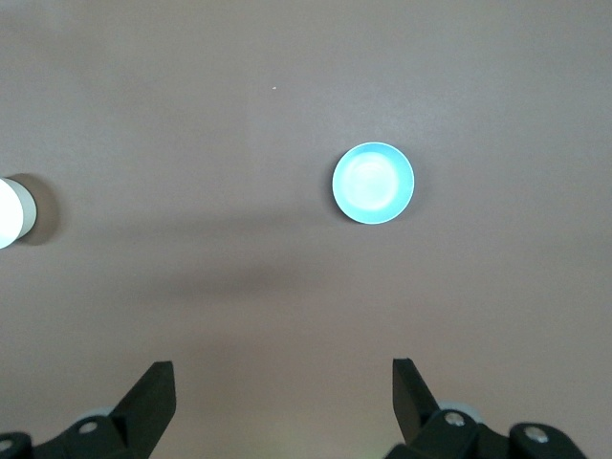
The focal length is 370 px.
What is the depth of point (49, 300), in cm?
62.7
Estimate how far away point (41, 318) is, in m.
0.633
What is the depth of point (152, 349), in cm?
63.8
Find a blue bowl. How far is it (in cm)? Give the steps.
Pixel: (373, 182)
Opposite edges: (372, 142), (372, 224)
Span in pixels = 224 - 142 = 82 px
Actual span ~ 12.2 cm
Depth = focal length * actual span / span in pixels = 370 * 12.2 / 82 = 55.0 cm
